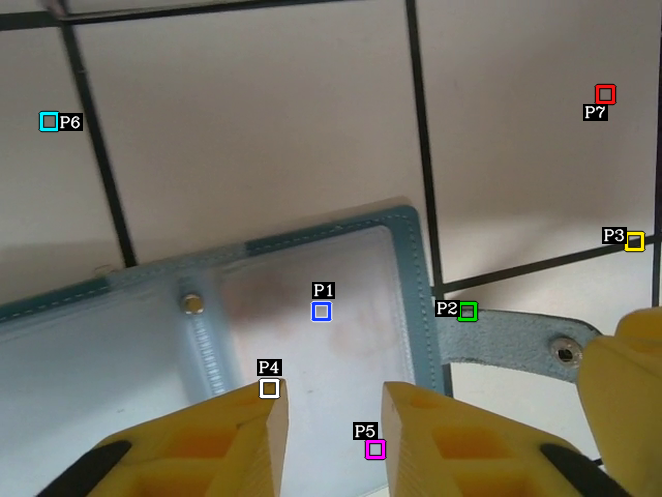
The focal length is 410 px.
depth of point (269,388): 0.084 m
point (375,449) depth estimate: 0.156 m
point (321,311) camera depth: 0.140 m
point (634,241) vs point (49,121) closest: point (49,121)
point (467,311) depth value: 0.151 m
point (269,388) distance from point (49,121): 0.096 m
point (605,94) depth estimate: 0.150 m
